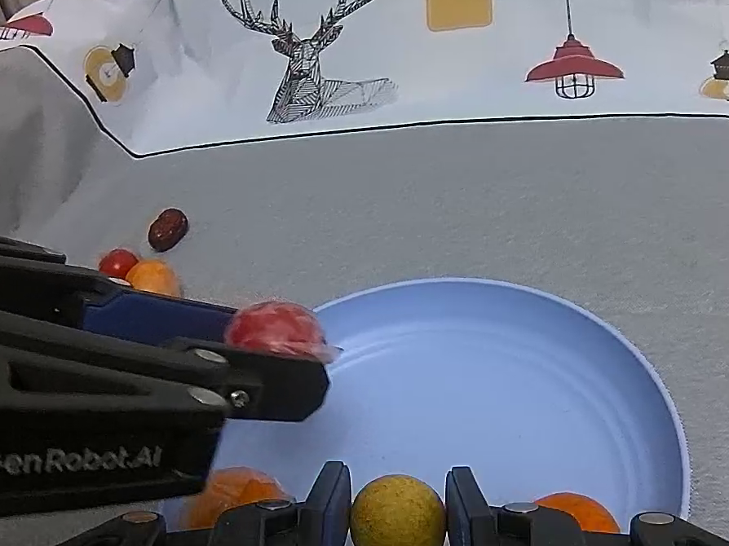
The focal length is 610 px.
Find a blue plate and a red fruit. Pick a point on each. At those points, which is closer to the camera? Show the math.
Blue plate: pixel (501, 380), depth ≈ 26.3 cm
Red fruit: pixel (289, 329), depth ≈ 17.9 cm
Comparison: 17.9 < 26.3
Closer to the camera: red fruit
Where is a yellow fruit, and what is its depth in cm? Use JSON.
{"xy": [397, 512], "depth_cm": 13.3}
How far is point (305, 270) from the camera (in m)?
0.364
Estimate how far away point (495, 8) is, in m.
0.492
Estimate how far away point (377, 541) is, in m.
0.132
